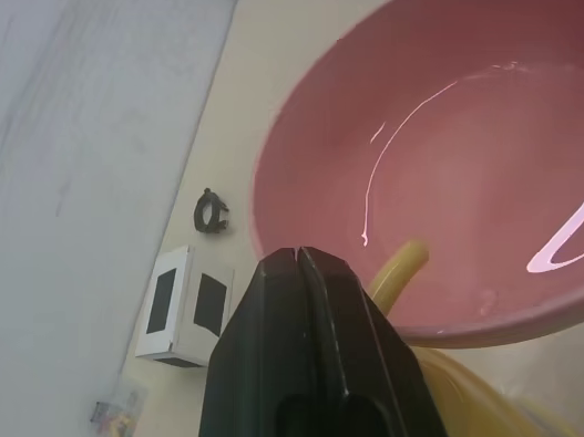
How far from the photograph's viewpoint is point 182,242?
55.6 centimetres

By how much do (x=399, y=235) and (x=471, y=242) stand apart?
1.06 inches

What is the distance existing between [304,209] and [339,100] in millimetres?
51

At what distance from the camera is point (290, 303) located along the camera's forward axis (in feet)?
0.23

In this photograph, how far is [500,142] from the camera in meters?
0.17

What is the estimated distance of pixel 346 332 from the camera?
0.211ft

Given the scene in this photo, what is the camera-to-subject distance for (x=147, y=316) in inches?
16.57

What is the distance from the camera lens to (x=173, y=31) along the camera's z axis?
705mm

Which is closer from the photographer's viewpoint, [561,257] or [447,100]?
[561,257]

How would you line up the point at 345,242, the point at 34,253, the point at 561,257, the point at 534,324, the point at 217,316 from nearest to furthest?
the point at 534,324, the point at 561,257, the point at 345,242, the point at 217,316, the point at 34,253

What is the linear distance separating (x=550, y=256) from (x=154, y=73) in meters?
0.65

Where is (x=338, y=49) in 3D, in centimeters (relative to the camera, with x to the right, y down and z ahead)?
(1.9, -7.1, 18.7)

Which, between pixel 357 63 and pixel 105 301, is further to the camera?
pixel 105 301

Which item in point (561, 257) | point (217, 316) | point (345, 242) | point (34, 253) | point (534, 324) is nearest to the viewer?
point (534, 324)

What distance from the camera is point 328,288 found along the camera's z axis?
0.07 metres

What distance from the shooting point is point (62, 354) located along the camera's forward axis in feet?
1.71

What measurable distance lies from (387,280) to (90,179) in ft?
1.85

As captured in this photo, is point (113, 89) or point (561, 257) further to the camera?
point (113, 89)

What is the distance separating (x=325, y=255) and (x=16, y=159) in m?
0.56

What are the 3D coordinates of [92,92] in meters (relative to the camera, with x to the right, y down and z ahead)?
(-0.279, -0.177, 0.600)

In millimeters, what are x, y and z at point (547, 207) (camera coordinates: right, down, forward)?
(85, -4, 149)

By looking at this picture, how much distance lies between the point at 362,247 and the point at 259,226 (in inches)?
1.67

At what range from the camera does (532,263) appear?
0.471 ft
